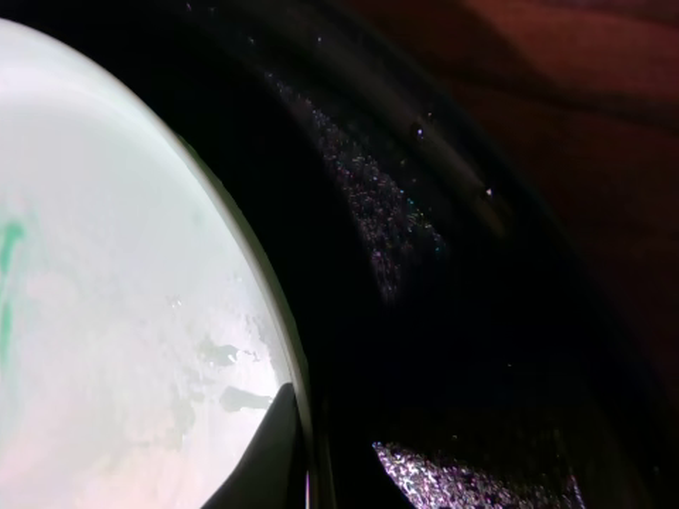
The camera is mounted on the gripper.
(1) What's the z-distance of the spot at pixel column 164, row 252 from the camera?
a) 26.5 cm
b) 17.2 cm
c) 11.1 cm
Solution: c)
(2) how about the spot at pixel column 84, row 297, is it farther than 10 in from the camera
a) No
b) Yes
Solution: a)
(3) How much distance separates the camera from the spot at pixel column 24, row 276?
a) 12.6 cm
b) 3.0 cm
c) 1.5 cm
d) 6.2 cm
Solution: a)
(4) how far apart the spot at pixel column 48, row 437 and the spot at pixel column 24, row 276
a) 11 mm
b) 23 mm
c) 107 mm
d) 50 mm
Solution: d)
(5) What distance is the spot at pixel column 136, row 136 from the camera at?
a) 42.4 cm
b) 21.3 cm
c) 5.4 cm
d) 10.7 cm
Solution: d)
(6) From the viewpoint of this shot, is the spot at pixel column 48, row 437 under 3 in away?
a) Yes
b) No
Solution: b)
